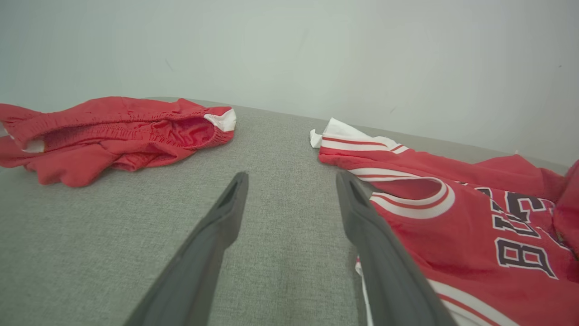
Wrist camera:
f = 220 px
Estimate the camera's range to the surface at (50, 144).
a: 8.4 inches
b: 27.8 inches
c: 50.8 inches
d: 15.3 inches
a
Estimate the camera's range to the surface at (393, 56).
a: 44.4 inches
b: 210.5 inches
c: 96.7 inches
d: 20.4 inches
d
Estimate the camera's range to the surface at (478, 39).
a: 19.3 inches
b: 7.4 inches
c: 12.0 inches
a
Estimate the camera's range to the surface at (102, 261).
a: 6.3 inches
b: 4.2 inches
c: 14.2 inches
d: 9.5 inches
a
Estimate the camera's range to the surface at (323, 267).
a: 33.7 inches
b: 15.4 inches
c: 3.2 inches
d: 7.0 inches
d
